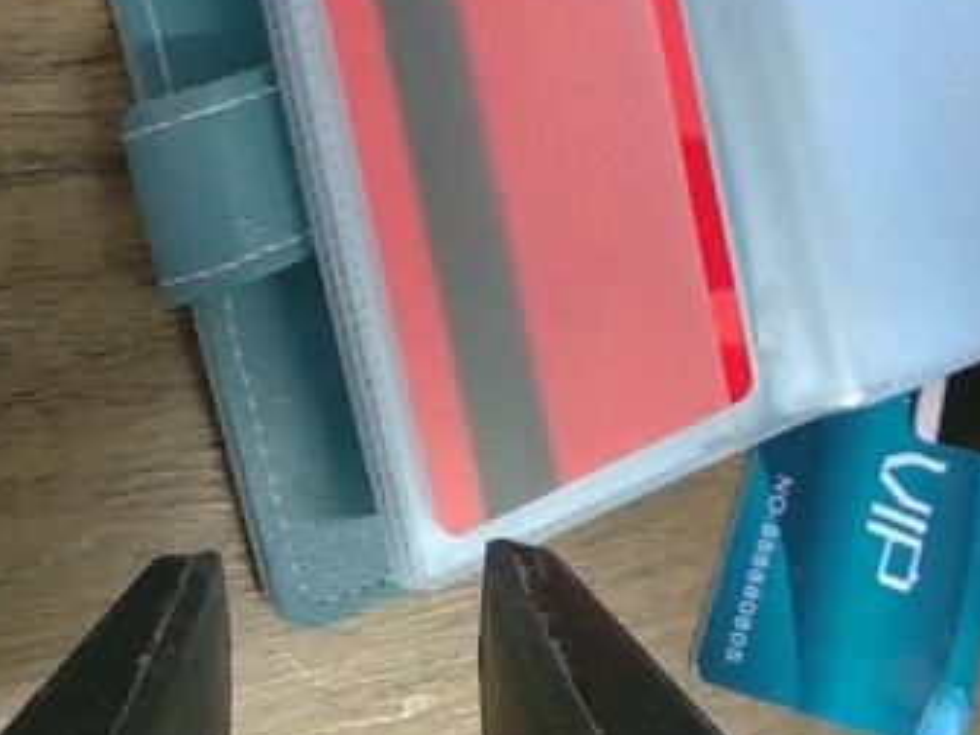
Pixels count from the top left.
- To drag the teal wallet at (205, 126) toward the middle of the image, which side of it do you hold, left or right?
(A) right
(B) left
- A
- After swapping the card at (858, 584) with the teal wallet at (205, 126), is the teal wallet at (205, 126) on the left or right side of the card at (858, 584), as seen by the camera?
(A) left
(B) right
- B
